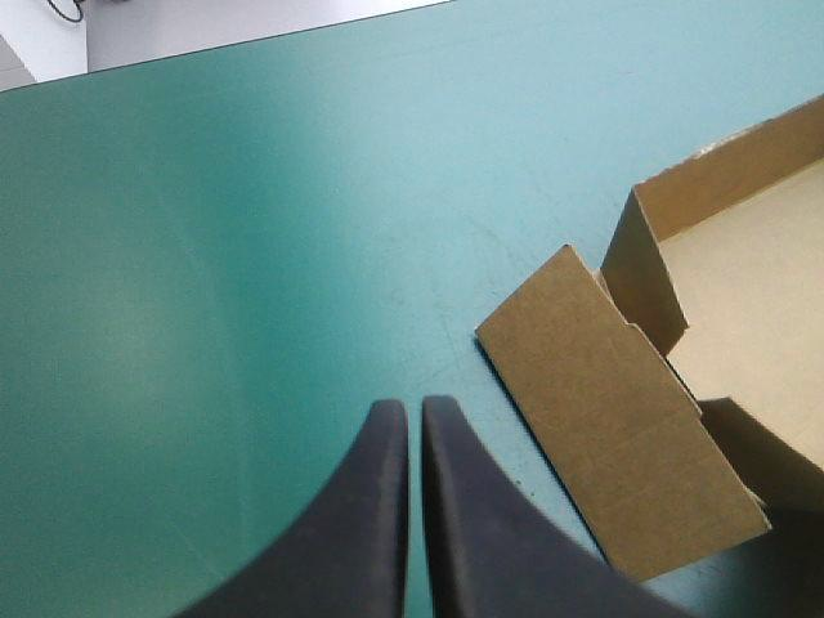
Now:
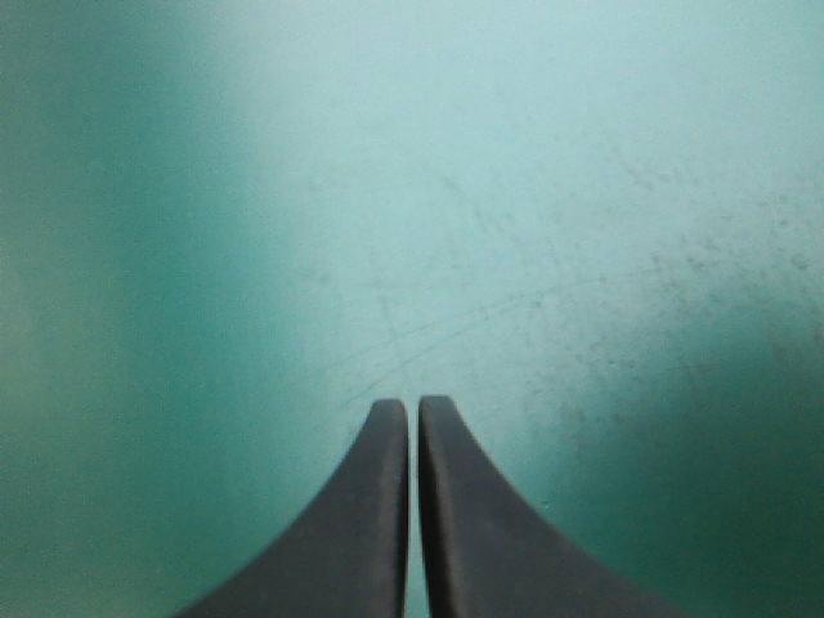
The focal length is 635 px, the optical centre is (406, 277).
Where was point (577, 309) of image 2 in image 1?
hidden
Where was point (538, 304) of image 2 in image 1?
hidden
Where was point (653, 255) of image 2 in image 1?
hidden
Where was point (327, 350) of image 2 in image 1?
[403, 351]
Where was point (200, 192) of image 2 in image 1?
[316, 244]
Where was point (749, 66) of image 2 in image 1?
[727, 135]
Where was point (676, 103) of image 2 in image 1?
[665, 167]
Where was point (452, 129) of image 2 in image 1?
[492, 193]
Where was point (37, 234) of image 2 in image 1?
[214, 275]
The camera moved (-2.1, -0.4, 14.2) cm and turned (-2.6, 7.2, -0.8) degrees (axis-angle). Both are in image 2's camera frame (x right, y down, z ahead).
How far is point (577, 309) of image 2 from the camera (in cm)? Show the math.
Match in image 1: hidden, so can't triangulate
Depth ≈ 33.1 cm
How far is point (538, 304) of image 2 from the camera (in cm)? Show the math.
Match in image 1: hidden, so can't triangulate
Depth ≈ 33.0 cm
